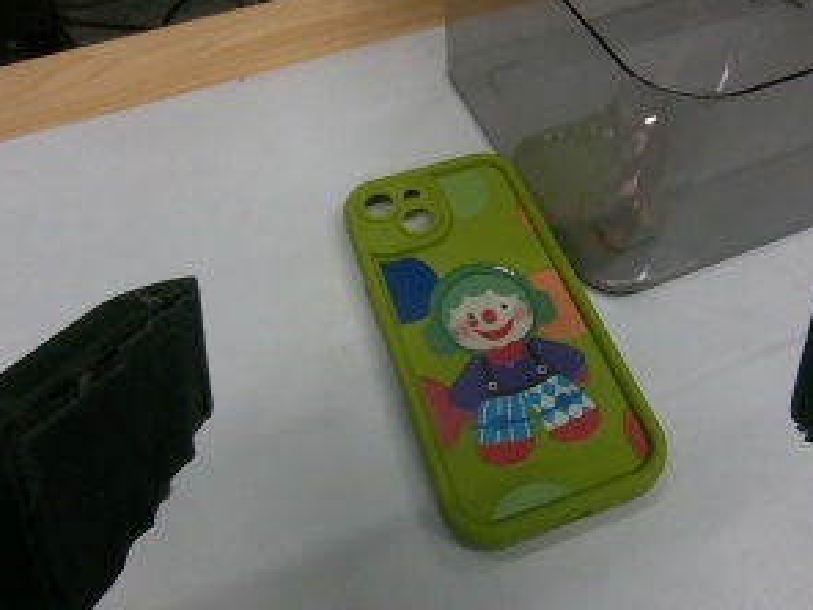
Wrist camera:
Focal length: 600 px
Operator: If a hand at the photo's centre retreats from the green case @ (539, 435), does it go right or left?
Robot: left
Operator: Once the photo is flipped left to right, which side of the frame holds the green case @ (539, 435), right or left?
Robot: left
